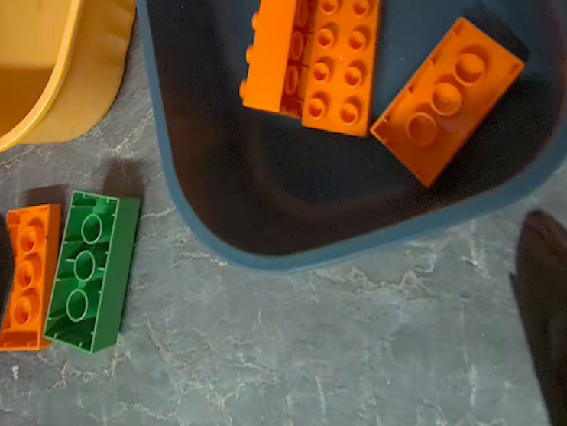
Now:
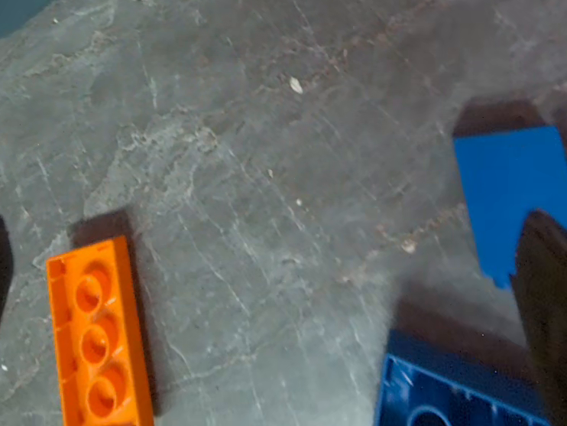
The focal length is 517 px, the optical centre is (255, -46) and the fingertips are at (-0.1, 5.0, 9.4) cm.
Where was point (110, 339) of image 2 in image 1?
out of view
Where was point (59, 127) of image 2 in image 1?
[347, 356]
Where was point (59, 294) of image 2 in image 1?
out of view
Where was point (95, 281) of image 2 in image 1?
out of view
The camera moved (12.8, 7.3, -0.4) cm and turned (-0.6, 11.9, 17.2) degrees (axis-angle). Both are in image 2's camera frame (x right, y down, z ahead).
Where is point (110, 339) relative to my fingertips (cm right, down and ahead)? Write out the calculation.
Match in image 1: out of view, so can't triangulate
Depth ≈ 19.4 cm
Right of the camera ≈ -5.5 cm
Down from the camera ≈ 13.6 cm
From the fingertips = (right, down, depth) - fingertips = (-5.5, 13.6, 19.4) - (-0.1, 5.0, 9.4) = (-5.4, 8.6, 10.0) cm
Between the fingers? no
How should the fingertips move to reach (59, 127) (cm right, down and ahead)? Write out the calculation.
Match in image 1: (347, 356)
Lens distortion: small
With the camera's turn undone = (347, 356) rotated by (0.6, -11.9, -17.2) degrees = (348, 305)
Parallax in x = 348 - 59 = 289 px
Pixels from centre = 348 - 255 = 93 px
Depth = (focal length · move right - pixels from centre · move ahead) / parallax = (517 · 12.8 - 93 · (-0.4)) / 289 = (6617.6 - (-37.2)) / 289 = 6654.8 / 289 = 23.0 cm
Right of the camera ≈ -8.8 cm
Down from the camera ≈ 7.2 cm
From the fingertips = (right, down, depth) - fingertips = (-8.8, 7.2, 23.0) - (-0.1, 5.0, 9.4) = (-8.7, 2.2, 13.6) cm
Between the fingers? no
